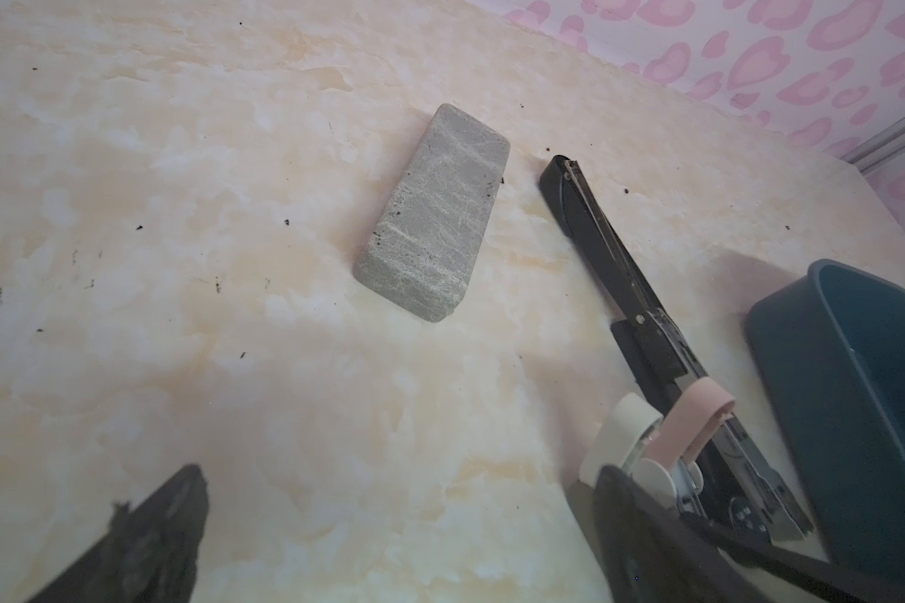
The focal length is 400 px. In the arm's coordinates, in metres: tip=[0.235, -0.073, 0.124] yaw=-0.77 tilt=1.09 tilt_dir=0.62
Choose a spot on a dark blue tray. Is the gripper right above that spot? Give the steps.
Dark blue tray: at (836, 367)
Going straight down, the gripper lands at: (309, 519)
Gap right in the image: about 0.347 m
Gap up in the image: about 0.084 m
Image right, in the arm's axes = (cos(yaw), sin(yaw)) = (cos(-0.77), sin(-0.77)) = (0.718, -0.696)
Image up, in the arm's axes = (-sin(yaw), cos(yaw)) = (0.696, 0.718)
Move = gap right * image right + gap up * image up = 0.347 * (0.718, -0.696) + 0.084 * (0.696, 0.718) = (0.308, -0.181) m
Goal = tip + move = (0.235, -0.073) + (0.308, -0.181) = (0.543, -0.254) m
Length of the move = sqrt(0.308^2 + (-0.181)^2) = 0.357 m
Lined up (within 0.02 m)? 0.357 >= 0.02, so no
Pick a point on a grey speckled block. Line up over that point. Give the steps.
Grey speckled block: at (417, 260)
Going straight down, the gripper lands at: (309, 519)
Gap right in the image: about 0.043 m
Gap up in the image: about 0.120 m
Image right, in the arm's axes = (cos(yaw), sin(yaw)) = (cos(-0.77), sin(-0.77)) = (0.718, -0.696)
Image up, in the arm's axes = (-sin(yaw), cos(yaw)) = (0.696, 0.718)
Move = gap right * image right + gap up * image up = 0.043 * (0.718, -0.696) + 0.120 * (0.696, 0.718) = (0.114, 0.056) m
Goal = tip + move = (0.235, -0.073) + (0.114, 0.056) = (0.349, -0.017) m
Length of the move = sqrt(0.114^2 + 0.056^2) = 0.127 m
Lined up to begin with (within 0.02 m)? 0.127 >= 0.02, so no
